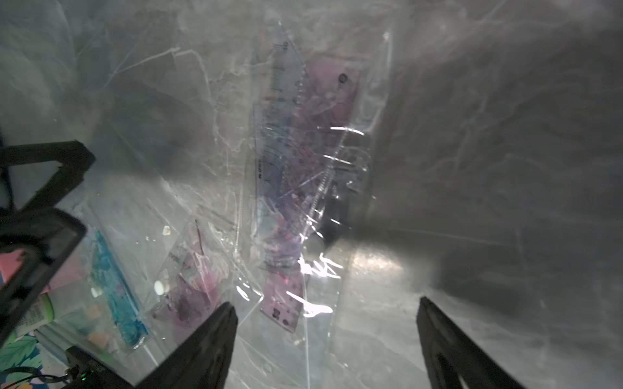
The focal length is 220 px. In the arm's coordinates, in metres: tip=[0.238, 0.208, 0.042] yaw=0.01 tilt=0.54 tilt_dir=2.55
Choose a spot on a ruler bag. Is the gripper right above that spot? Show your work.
Ruler bag: pixel (313, 161)
Spot straight below the gripper: (348, 275)
Offset right in the image ≈ -0.021 m
Offset up in the image ≈ 0.059 m
Image right, in the arm's axes = (cos(yaw), sin(yaw)) = (cos(0.01), sin(0.01)) = (1.000, 0.010)
Image up, in the arm's axes = (-sin(yaw), cos(yaw)) = (-0.010, 1.000)
Move = offset right × image right + offset up × image up = -0.021 × (1.000, 0.010) + 0.059 × (-0.010, 1.000) = (-0.022, 0.059) m
Target = tip + move = (0.238, 0.208) + (-0.022, 0.059) = (0.216, 0.267) m
Length of the move = √((-0.022)² + 0.059²) = 0.063 m
Lined up (within 0.02 m)? 0.063 ≥ 0.02, so no
